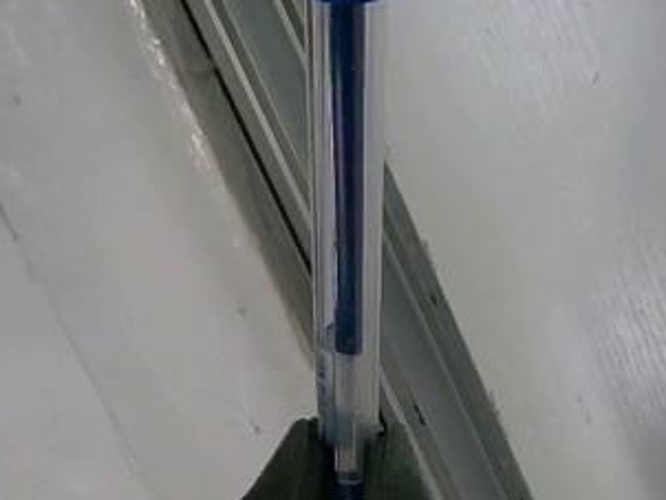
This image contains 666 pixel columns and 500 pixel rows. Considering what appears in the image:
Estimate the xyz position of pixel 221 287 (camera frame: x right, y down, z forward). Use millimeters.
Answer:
(-44, 16, 349)

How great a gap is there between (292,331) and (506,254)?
0.099 meters

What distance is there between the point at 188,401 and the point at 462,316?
0.150 m

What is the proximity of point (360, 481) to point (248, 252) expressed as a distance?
0.730ft

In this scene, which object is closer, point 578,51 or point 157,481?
point 578,51

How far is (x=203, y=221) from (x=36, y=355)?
166 mm

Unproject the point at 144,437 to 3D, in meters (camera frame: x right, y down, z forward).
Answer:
(-0.092, 0.092, 0.422)

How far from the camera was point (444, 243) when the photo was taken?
0.951ft

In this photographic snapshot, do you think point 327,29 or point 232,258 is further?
point 232,258

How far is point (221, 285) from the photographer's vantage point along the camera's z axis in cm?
34.9

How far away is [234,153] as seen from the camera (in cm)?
34.2

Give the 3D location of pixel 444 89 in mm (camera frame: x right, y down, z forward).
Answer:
(35, -49, 271)

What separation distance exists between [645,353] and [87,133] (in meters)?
0.235

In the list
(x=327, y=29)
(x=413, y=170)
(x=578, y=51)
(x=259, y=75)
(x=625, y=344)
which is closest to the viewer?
(x=327, y=29)

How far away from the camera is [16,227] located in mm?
422

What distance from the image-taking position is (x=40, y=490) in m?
0.504

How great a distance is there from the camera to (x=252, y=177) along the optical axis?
0.345m

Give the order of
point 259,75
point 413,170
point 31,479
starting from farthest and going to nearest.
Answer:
point 31,479, point 259,75, point 413,170

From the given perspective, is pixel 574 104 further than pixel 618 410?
No

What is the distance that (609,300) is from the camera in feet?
0.857

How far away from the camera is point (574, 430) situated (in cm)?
28.3

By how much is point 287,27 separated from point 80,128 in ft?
0.338

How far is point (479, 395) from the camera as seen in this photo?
0.302m
